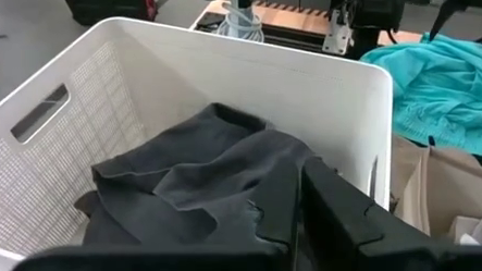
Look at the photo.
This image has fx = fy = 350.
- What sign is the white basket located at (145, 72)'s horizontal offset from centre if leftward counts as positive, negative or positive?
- Positive
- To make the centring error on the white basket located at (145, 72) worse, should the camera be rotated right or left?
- Right
